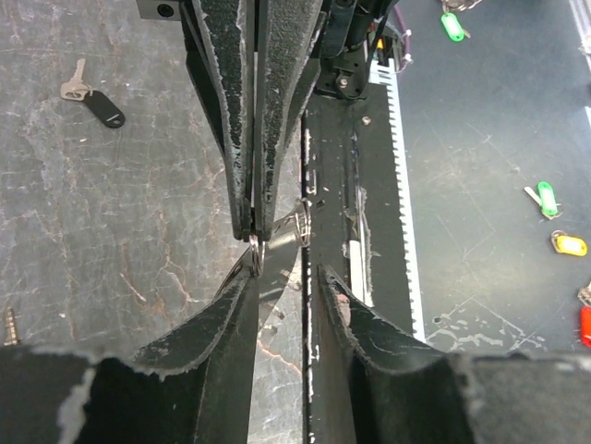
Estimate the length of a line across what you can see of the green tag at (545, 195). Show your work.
Real size ≈ 4.8 cm
Edge pixels: (542, 181), (551, 215)
Size in pixels = √((551 - 542)² + (215 - 181)²) = 35 px
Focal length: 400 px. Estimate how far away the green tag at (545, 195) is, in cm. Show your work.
Distance from the camera = focal length × real size / size in pixels = 400 × 4.8 / 35 = 54.9 cm
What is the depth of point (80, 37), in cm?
42.6
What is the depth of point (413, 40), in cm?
56.6
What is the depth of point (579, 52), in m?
0.668
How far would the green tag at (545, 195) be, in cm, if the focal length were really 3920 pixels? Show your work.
Distance from the camera = focal length × real size / size in pixels = 3920 × 4.8 / 35 = 537.6 cm
